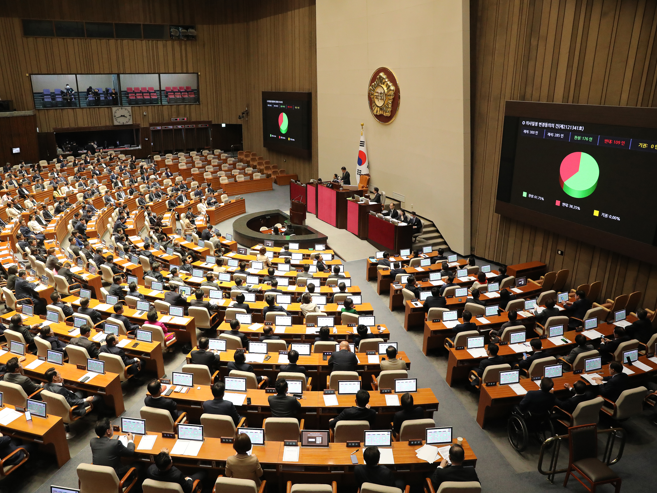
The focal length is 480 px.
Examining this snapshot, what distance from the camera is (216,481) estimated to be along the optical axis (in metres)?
4.95

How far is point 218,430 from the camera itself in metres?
5.82

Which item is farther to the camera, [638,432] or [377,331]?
[377,331]

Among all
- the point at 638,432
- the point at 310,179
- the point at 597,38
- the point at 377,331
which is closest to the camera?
the point at 638,432

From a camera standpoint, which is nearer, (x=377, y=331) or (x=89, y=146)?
(x=377, y=331)

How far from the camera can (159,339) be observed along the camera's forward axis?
839 cm

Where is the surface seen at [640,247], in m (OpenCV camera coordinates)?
(6.27, 0.01, 9.92)

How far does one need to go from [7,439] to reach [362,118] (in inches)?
615

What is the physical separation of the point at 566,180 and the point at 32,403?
36.9 ft

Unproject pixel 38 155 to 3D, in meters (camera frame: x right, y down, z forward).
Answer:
(-15.47, -4.87, 25.41)

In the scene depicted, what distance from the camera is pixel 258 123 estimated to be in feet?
92.6

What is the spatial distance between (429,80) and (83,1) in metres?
21.3

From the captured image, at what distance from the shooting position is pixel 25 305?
30.5 ft

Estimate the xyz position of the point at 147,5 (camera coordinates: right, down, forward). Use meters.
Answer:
(-10.31, -13.73, 27.31)

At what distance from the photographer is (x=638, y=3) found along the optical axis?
384 inches

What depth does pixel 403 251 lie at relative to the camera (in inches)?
507

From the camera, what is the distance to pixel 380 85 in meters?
17.2

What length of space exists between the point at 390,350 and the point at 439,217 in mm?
8733

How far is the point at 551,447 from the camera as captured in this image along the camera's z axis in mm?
6798

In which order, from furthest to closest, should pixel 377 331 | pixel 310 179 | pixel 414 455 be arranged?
pixel 310 179
pixel 377 331
pixel 414 455

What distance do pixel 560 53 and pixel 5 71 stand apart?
26080mm

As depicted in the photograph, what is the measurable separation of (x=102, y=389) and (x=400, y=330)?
5.86 m

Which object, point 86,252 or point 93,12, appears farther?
point 93,12
